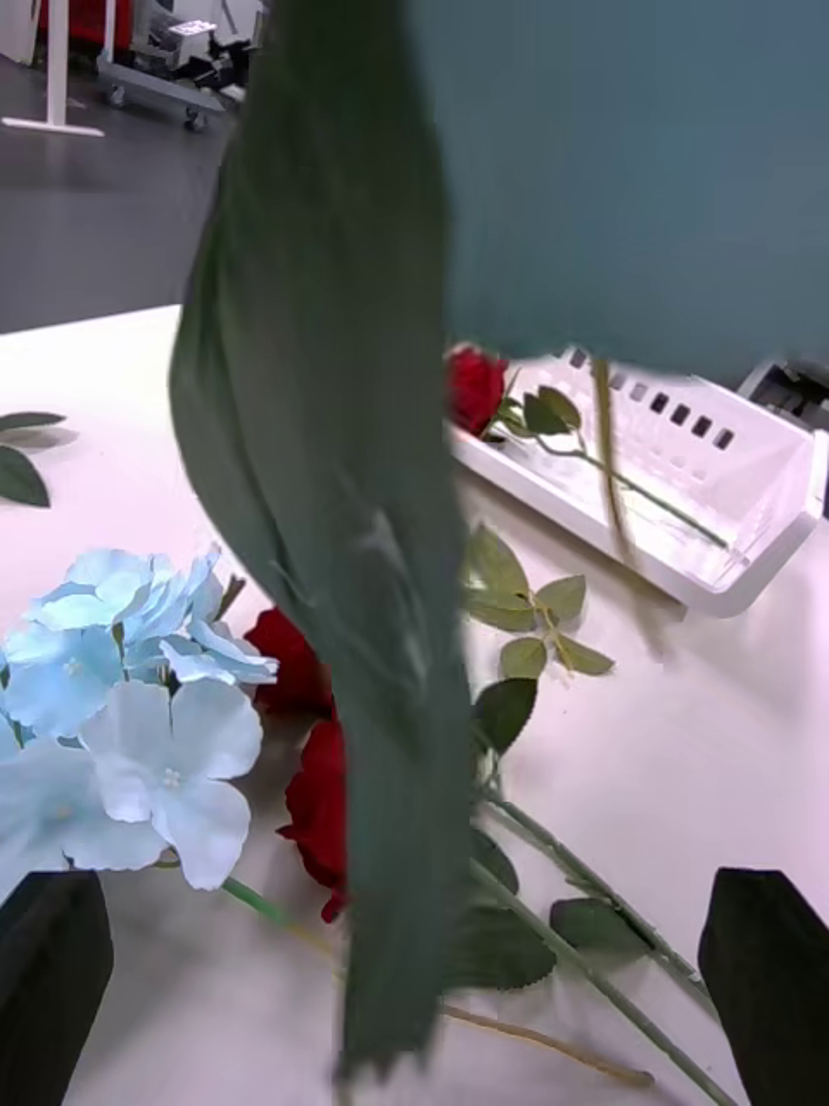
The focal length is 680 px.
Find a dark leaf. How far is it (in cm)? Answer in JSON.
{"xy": [501, 712], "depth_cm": 30.5}
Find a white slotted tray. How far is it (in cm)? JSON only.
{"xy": [760, 486], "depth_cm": 67.4}
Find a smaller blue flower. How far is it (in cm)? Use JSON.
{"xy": [215, 650], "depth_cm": 22.1}
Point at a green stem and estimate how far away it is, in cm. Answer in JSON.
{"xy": [681, 970], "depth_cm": 30.2}
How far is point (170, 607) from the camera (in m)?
0.226
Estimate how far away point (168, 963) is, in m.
0.239
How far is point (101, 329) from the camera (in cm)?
58.4
